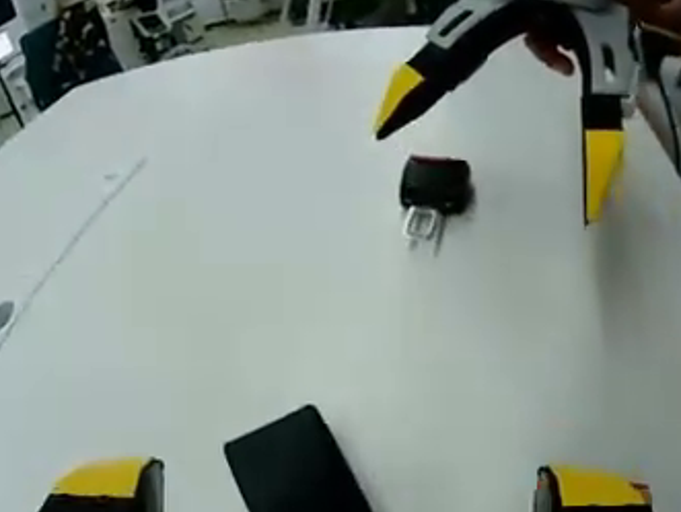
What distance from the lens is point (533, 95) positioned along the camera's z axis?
1.447 feet

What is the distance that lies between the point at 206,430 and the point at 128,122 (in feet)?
1.795

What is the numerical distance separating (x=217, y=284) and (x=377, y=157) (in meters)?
0.185

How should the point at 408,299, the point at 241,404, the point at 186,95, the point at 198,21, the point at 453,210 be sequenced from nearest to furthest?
the point at 241,404 → the point at 408,299 → the point at 453,210 → the point at 186,95 → the point at 198,21

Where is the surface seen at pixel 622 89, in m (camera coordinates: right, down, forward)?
(0.149, -0.089, 0.184)

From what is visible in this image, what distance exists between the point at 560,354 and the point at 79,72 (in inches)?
129.10

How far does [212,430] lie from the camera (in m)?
0.221

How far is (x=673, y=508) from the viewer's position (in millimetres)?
138

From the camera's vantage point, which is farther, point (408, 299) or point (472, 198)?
point (472, 198)

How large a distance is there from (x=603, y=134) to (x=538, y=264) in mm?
102

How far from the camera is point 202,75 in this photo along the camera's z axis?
0.693 m

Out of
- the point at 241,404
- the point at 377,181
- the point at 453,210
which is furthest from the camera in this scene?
the point at 377,181

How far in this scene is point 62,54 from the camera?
235.0cm

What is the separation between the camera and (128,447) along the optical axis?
8.57 inches

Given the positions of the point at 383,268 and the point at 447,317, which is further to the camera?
the point at 383,268

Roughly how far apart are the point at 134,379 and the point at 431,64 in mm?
271

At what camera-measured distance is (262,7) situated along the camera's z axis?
12.462 feet

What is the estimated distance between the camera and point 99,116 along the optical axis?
66.8 centimetres

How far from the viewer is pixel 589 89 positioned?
194mm

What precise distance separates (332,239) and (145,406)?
17.4cm

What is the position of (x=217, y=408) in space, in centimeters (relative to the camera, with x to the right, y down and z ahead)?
(-7.1, 8.7, 23.1)

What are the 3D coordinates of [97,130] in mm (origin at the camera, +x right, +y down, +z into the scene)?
(-395, -205, 610)

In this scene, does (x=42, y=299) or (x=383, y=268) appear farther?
(x=42, y=299)
